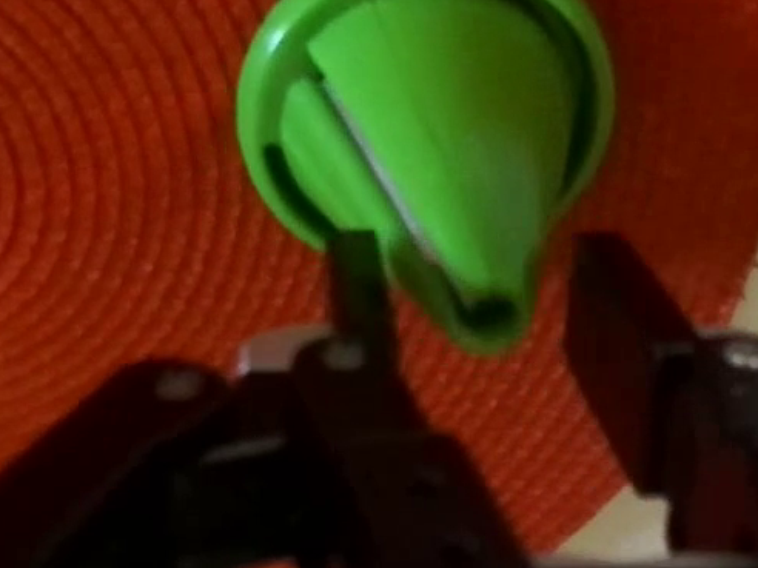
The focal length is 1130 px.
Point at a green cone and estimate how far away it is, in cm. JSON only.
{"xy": [422, 106], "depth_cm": 18.4}
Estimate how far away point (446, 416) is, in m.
0.266
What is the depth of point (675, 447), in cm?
13.2
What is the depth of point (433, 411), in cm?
26.5
